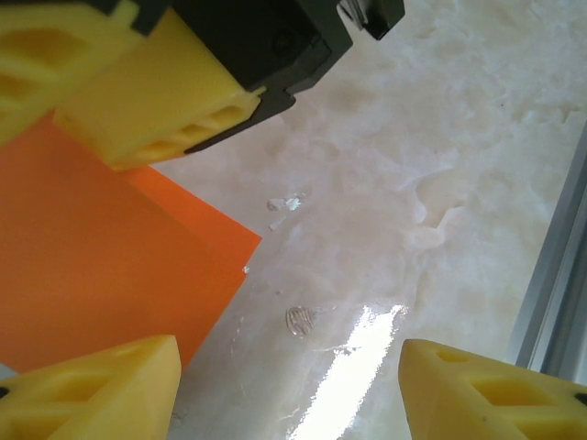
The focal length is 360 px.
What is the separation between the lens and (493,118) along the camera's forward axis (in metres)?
0.245

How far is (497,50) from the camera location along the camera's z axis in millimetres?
270

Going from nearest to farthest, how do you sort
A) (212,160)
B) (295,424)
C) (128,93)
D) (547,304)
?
(128,93) → (295,424) → (212,160) → (547,304)

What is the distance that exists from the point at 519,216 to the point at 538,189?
0.100 feet

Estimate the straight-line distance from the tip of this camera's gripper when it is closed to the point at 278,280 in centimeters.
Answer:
7.6

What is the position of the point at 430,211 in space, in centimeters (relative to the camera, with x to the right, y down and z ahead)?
(8.2, -0.7, 20.6)

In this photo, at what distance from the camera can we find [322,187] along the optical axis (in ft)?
0.626

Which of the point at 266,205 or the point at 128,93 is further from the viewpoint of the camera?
the point at 266,205

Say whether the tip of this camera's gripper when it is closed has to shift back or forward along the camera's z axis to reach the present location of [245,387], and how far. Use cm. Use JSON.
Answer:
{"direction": "forward", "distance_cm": 5.7}

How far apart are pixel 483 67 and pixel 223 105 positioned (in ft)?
0.829

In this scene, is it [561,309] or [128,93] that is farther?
[561,309]

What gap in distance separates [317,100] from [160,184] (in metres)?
0.102

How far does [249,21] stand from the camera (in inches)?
2.87

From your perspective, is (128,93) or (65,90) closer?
(65,90)

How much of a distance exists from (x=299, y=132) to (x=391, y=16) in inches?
4.23

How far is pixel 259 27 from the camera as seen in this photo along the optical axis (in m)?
0.073

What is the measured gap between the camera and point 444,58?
25.1 cm

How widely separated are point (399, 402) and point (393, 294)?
50 mm

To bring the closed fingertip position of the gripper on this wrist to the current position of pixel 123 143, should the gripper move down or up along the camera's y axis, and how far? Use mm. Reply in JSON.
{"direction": "up", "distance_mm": 53}

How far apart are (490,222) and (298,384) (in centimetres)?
14.9

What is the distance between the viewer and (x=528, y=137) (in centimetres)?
24.9

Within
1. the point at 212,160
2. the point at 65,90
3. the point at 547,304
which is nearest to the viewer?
the point at 65,90

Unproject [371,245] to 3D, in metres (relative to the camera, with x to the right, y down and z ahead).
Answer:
(0.044, 0.011, 0.188)

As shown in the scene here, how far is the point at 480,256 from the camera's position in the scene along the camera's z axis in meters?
0.206

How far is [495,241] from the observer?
8.37 inches

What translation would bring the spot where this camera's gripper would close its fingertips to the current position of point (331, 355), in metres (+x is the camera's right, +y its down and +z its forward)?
(0.019, 0.026, 0.071)

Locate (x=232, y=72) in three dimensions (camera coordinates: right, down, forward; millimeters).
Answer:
(-12, -32, 77)
